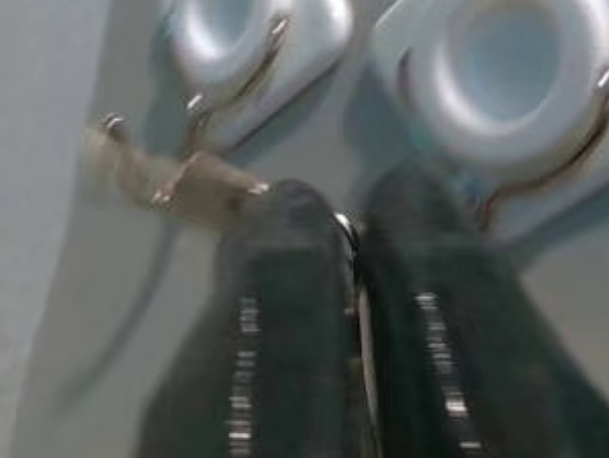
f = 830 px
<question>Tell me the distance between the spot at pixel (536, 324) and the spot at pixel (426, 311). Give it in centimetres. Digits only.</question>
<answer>1.2</answer>
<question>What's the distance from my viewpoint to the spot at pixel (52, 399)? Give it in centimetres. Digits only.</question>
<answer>19.2</answer>
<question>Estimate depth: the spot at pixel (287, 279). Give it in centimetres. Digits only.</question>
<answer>7.5</answer>
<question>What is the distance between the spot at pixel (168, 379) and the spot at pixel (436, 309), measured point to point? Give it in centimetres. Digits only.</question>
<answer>2.3</answer>
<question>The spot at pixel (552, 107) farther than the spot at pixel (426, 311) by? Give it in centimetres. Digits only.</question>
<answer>3.6</answer>
